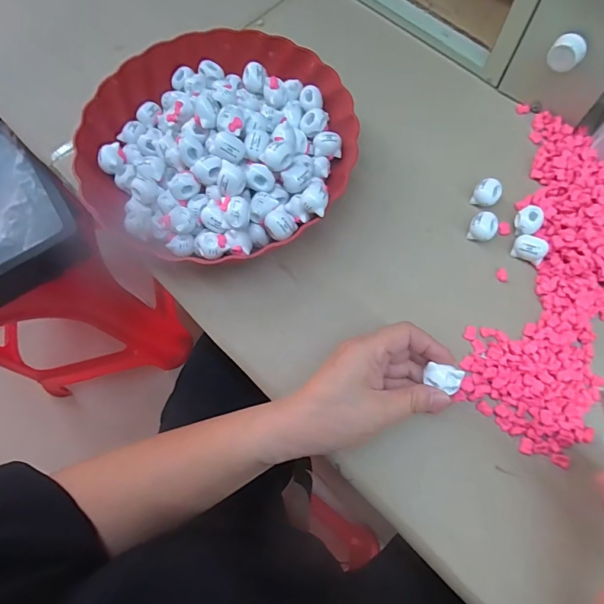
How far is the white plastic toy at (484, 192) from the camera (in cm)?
36.8
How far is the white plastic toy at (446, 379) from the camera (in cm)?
28.6
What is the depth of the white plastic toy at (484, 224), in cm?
35.8
